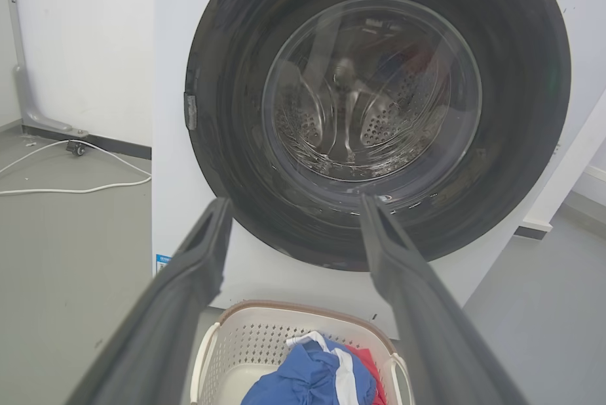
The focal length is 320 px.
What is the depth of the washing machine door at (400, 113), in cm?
41.0
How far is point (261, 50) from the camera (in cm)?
40.6
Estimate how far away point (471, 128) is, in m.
0.45
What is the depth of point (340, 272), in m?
0.59
